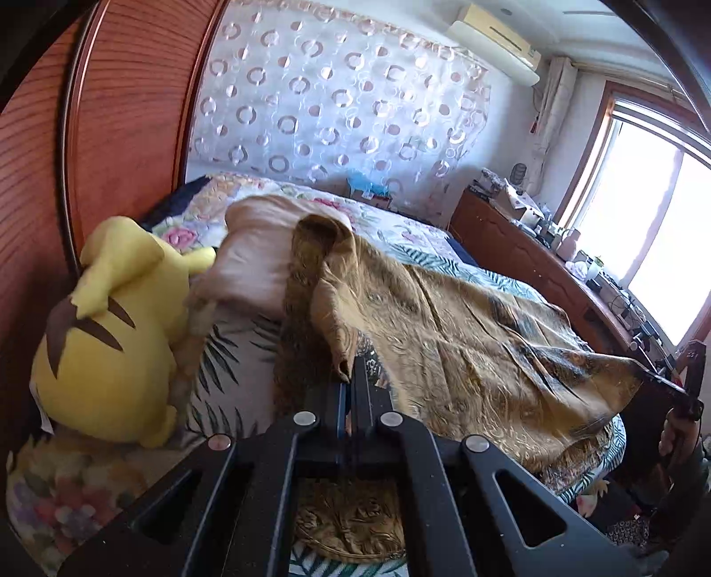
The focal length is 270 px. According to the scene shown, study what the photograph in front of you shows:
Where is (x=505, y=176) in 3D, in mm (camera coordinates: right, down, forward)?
(1314, -1020, 1855)

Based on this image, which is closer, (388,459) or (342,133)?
(388,459)

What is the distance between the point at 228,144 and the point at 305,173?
0.585 metres

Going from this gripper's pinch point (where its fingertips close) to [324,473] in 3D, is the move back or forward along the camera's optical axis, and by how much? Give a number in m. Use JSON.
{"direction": "back", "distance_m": 0.065}

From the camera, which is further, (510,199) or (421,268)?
(510,199)

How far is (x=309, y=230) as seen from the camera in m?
0.283

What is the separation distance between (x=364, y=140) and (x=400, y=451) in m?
1.936

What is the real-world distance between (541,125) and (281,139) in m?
1.914

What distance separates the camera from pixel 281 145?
1.574 metres

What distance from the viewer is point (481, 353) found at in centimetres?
26.9

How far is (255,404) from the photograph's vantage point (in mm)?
164

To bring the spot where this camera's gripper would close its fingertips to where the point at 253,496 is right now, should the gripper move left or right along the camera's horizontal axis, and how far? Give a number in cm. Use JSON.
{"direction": "left", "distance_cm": 2.1}

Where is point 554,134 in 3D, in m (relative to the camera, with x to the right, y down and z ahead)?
(1.524, -1.217, 1.319)

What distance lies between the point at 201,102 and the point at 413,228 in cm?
157.3

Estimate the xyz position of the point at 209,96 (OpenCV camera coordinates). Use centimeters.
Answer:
(-88.6, -130.0, 123.6)

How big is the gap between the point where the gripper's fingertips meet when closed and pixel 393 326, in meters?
0.130

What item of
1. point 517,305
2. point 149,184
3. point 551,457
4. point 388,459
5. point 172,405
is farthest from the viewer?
point 149,184

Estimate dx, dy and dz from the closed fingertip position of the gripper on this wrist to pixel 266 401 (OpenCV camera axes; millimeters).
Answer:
(-54, 33, 37)

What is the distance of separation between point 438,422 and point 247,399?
138 millimetres

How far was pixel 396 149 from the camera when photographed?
170.2 centimetres

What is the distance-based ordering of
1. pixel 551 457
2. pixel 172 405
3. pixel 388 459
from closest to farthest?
pixel 388 459, pixel 551 457, pixel 172 405

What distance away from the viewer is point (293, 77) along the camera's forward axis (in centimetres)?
127.9

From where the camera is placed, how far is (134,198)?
583 millimetres

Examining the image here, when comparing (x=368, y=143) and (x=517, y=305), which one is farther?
(x=368, y=143)

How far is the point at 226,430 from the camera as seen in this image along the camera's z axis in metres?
0.143

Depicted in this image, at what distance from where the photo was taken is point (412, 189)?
189.0cm

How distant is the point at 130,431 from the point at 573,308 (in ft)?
5.286
